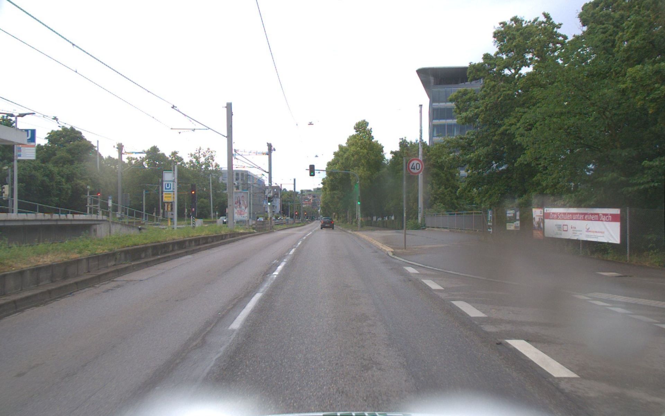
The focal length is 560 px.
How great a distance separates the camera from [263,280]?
11.8 metres

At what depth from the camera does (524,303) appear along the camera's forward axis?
951cm

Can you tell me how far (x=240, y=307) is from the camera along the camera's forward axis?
343 inches

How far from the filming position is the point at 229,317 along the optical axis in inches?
309

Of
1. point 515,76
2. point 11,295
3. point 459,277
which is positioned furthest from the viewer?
point 515,76

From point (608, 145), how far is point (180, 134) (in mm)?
22679

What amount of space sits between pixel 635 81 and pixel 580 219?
15.8ft

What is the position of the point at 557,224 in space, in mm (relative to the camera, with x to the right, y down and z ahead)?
(7874, 669, 20057)

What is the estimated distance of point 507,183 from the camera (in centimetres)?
2497

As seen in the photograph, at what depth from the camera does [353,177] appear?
2296 inches

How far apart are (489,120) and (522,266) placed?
34.5ft

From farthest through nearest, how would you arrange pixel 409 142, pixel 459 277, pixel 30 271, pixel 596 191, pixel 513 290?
pixel 409 142
pixel 596 191
pixel 459 277
pixel 513 290
pixel 30 271

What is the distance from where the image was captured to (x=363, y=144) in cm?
6020

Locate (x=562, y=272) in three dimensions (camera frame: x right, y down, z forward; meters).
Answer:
(5.68, 1.63, 14.12)

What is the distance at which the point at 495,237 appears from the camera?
2475 cm

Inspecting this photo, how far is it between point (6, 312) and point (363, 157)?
172ft

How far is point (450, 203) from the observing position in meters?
55.1

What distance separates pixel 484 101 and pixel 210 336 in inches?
787

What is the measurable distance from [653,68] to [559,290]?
8302 millimetres

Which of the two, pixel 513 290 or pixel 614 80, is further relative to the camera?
pixel 614 80

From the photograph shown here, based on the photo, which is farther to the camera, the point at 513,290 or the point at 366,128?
the point at 366,128

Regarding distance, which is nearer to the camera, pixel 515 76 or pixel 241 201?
pixel 515 76

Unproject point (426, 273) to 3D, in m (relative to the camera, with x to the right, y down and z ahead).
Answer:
(2.27, 1.66, 14.27)
